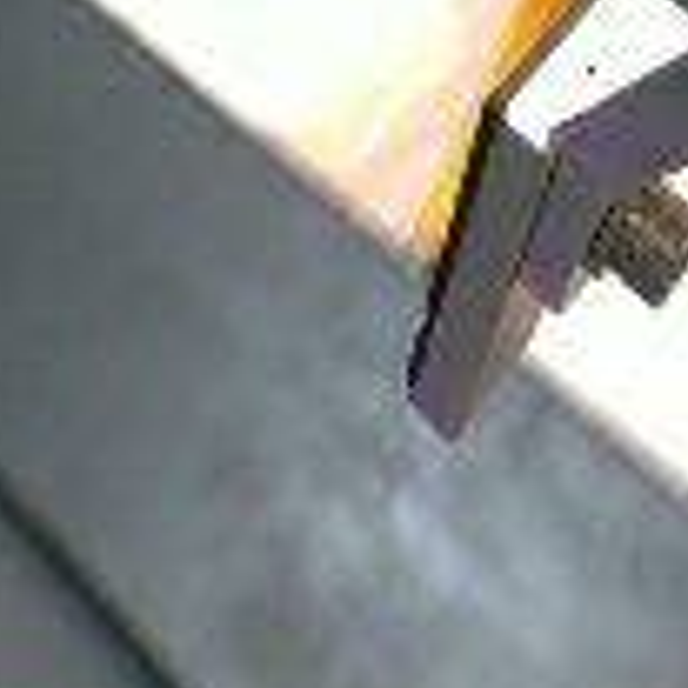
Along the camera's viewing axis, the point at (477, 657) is 0.466 metres out.
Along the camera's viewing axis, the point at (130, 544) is 0.473 metres out.
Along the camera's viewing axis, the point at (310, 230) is 0.550 metres out.
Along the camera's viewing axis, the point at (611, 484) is 0.506 metres out.
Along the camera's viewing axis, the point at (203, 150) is 0.565 metres out.
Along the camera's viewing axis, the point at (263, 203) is 0.554 metres out.
